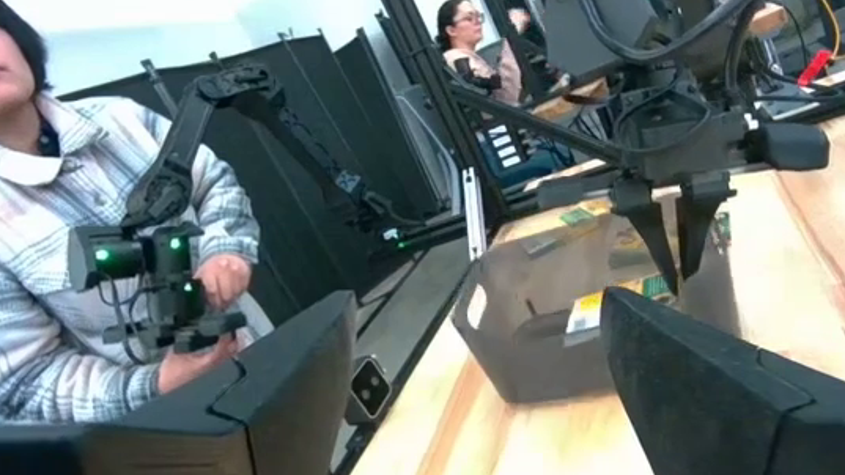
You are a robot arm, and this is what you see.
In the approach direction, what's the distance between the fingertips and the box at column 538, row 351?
22.3 centimeters in the pointing direction.
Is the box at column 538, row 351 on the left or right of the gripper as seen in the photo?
Pretty sure it's right.
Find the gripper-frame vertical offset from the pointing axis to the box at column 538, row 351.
Move the gripper 15.5 centimeters down.
